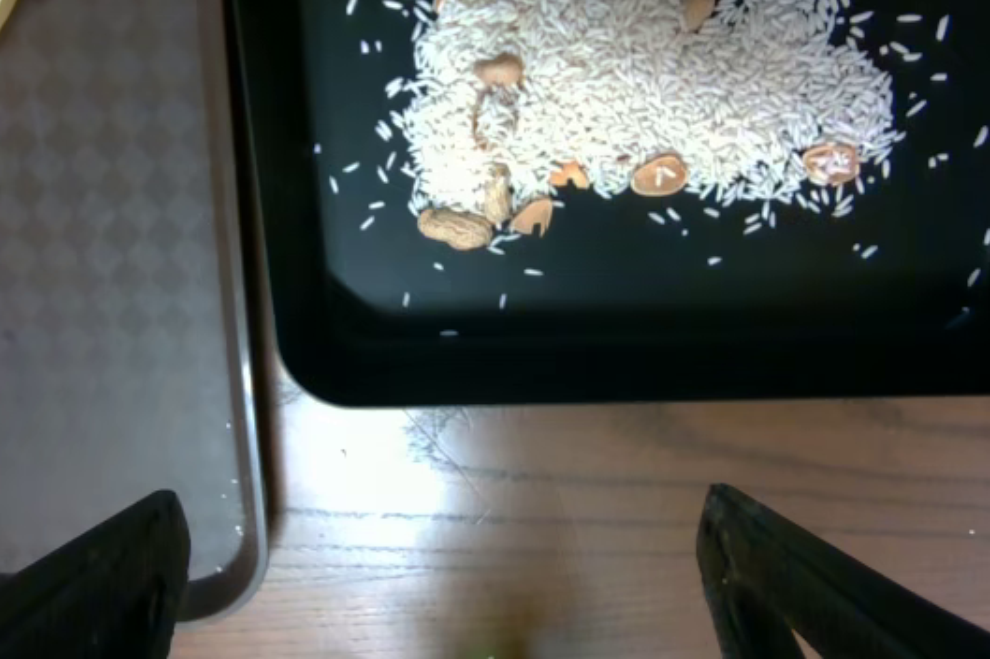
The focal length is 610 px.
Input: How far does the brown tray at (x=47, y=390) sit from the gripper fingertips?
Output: Roughly 23.1 centimeters
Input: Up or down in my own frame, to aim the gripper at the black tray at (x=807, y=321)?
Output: Down
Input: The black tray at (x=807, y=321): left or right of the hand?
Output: Right
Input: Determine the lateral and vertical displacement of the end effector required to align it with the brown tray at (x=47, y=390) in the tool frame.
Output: Left 16.5 centimeters, down 6.4 centimeters
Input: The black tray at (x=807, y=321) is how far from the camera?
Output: Roughly 23.3 centimeters
